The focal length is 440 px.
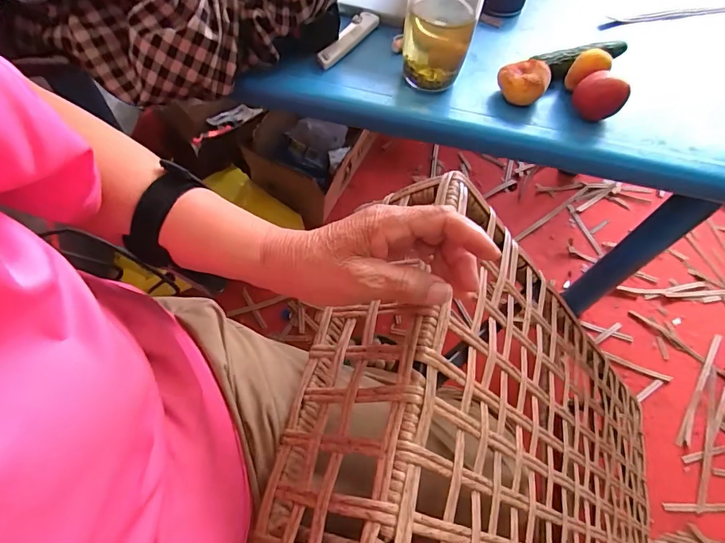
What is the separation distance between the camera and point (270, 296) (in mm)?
908

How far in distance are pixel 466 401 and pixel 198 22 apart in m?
0.40

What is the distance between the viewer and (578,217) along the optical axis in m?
1.05

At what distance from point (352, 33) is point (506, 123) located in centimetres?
21.8

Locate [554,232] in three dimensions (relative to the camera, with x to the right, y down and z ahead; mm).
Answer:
(452, -92, 1029)

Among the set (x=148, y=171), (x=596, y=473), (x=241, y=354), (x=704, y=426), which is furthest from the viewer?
(x=704, y=426)

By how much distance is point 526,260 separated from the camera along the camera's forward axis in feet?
1.58

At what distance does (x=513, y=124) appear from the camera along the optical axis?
0.51 metres

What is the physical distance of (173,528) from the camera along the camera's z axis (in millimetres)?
270

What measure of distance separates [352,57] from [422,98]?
10.6 centimetres

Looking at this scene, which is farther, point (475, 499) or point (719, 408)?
point (719, 408)

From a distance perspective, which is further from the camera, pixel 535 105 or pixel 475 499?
pixel 535 105

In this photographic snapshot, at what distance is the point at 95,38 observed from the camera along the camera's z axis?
41.3 centimetres

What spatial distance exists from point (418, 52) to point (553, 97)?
0.18 meters

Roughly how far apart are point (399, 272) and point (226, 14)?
31.9 centimetres

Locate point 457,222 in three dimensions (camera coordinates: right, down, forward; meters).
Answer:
(0.061, -0.031, 0.281)

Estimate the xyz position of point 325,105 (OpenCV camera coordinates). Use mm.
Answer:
(-42, -190, 504)

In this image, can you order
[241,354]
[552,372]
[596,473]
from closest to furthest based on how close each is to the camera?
1. [241,354]
2. [552,372]
3. [596,473]

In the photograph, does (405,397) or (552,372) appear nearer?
(405,397)

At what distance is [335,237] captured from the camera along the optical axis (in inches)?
11.07

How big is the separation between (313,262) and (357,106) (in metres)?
0.29

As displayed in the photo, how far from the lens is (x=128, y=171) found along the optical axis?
299mm

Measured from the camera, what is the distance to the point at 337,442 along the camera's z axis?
32.1 centimetres
